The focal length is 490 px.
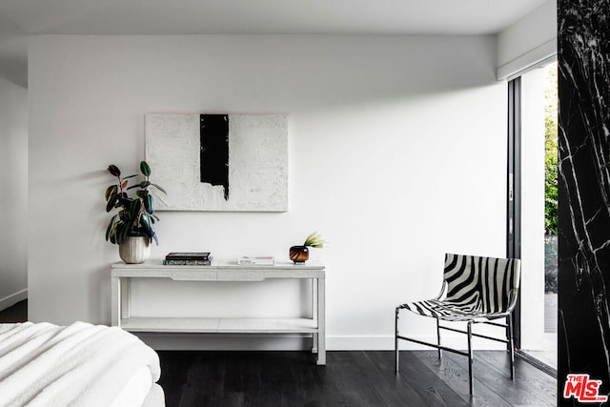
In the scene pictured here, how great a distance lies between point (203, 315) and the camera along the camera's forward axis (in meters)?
3.90

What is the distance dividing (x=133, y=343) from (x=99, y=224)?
6.75ft

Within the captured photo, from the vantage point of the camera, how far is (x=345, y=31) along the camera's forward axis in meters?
3.86

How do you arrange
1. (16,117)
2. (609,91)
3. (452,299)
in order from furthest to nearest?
(16,117)
(452,299)
(609,91)

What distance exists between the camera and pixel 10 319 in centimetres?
485

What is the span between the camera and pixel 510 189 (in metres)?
3.95

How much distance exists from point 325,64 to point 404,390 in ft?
8.26

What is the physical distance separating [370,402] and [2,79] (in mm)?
5153

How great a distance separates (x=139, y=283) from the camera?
153 inches

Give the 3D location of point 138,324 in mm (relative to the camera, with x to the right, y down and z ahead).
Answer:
(-1241, 903, 3621)

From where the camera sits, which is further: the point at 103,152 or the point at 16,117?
the point at 16,117

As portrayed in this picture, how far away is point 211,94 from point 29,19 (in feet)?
4.60

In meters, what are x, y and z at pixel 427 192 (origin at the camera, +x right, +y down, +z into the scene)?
(1.00, -0.09, 3.97)

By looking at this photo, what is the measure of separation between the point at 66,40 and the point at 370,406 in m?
3.55

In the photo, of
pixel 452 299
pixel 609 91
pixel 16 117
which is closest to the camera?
pixel 609 91

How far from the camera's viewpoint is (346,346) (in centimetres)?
391

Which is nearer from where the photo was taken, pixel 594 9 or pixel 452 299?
pixel 594 9

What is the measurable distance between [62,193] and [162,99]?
1100mm

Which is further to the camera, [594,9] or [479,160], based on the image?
[479,160]

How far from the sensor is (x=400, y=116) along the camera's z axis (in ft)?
13.0

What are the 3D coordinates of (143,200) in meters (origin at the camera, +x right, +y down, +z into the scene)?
(-1.21, -0.02, 3.64)

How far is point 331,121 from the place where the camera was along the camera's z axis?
3.94 m

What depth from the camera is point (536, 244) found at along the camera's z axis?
12.5ft
